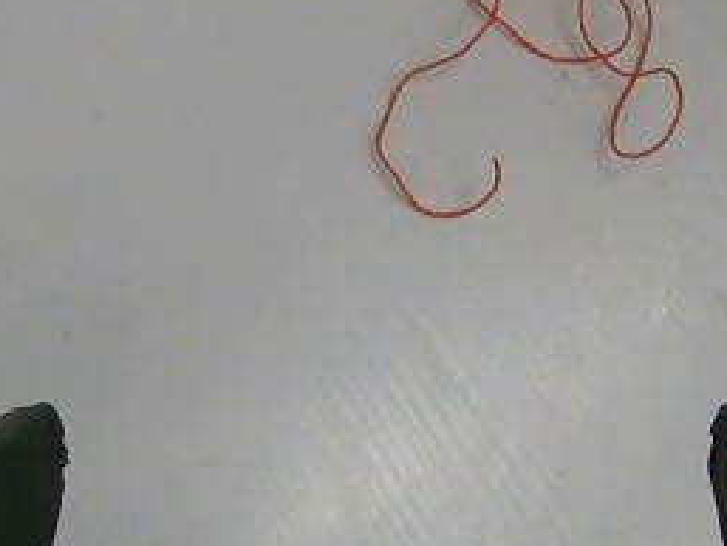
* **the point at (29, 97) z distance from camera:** 16.5 in
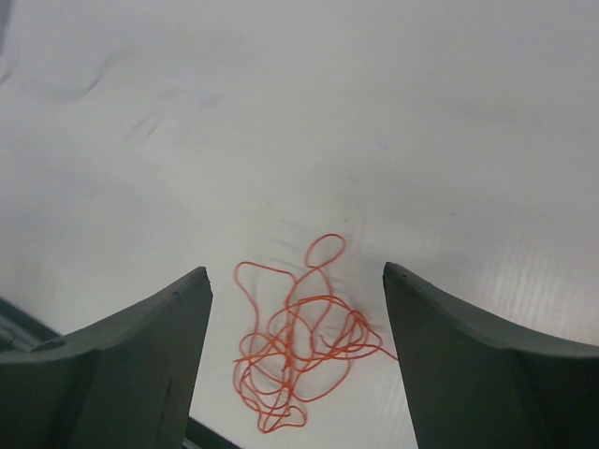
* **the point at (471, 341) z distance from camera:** 3.0 in
